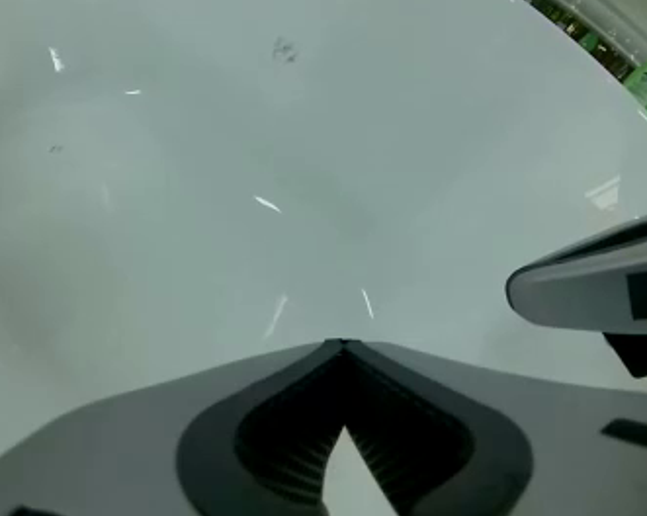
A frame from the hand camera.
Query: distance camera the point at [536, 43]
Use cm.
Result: 19.7cm
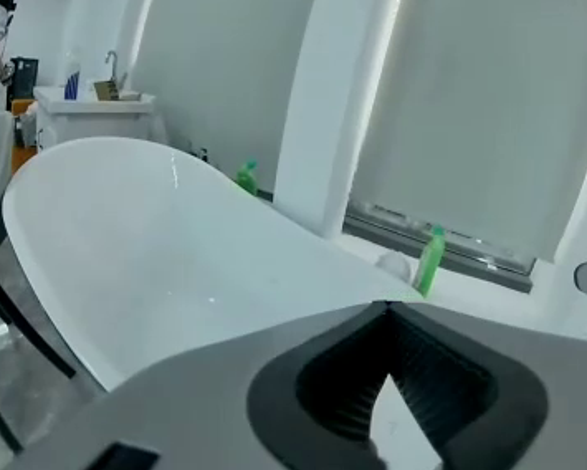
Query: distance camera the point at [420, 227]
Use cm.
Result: 94.6cm
